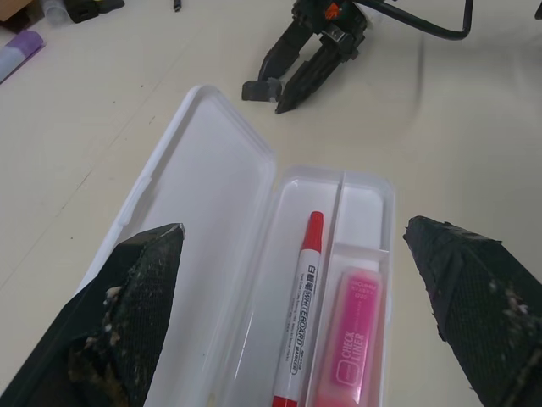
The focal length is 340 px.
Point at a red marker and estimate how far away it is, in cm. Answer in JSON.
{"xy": [294, 364], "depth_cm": 18.5}
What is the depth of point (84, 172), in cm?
29.6
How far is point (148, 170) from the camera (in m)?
0.168
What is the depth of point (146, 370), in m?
0.072
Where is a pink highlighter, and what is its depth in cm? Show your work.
Position in the image: (345, 376)
Edge pixels: (328, 336), (373, 342)
Apparent size = √((373 − 328)² + (342 − 336)²) = 45 px
Real size ≈ 2.5 cm
Depth = focal length × real size / apparent size = 340 × 2.5 / 45 = 18.9 cm
